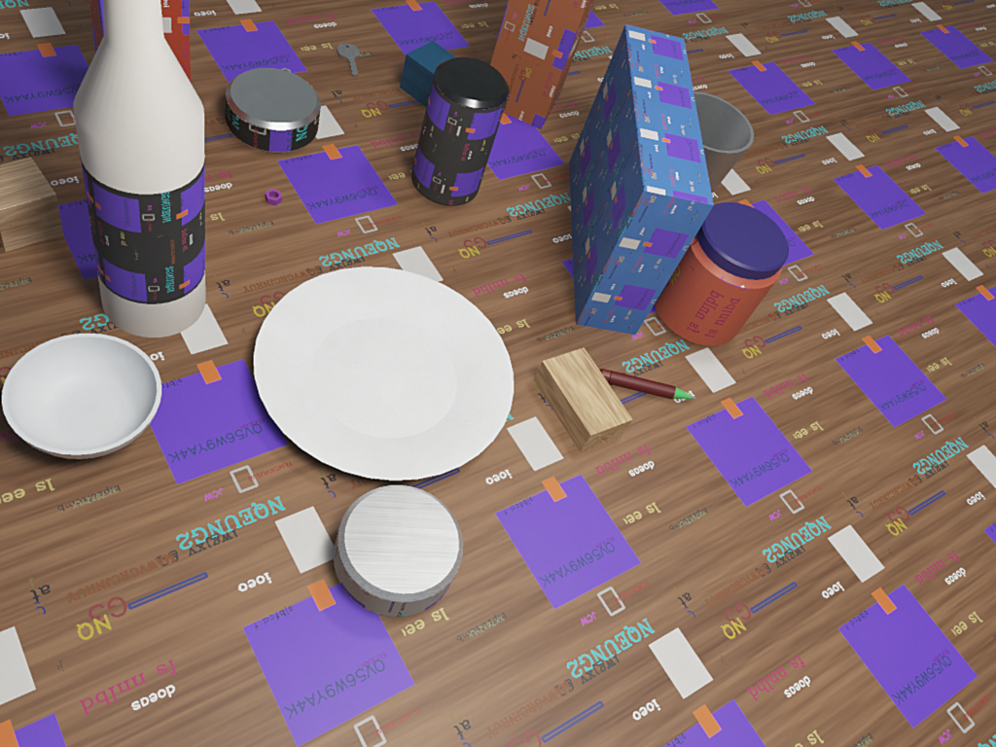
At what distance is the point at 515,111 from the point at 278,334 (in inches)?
15.53

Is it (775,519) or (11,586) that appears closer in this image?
(11,586)

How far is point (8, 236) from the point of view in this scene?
693 mm

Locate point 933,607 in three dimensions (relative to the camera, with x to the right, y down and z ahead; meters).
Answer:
(0.348, 0.187, 0.727)

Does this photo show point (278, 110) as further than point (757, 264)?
Yes

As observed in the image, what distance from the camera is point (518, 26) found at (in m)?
0.880

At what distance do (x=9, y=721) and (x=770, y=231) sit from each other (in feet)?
2.167

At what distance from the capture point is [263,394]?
66.6cm

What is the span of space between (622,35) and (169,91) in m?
0.431

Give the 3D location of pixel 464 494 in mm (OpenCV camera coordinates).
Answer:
(-25, 91, 680)

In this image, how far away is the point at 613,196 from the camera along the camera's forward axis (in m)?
0.756

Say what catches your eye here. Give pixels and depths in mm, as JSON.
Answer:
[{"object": "block", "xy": [582, 399], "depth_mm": 727}]

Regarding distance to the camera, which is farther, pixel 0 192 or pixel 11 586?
pixel 0 192

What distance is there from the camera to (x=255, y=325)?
721mm

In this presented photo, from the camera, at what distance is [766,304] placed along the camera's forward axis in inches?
34.88

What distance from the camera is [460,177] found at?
0.823 m

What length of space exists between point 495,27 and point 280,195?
39.3 cm

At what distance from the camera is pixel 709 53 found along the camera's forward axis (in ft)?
3.706
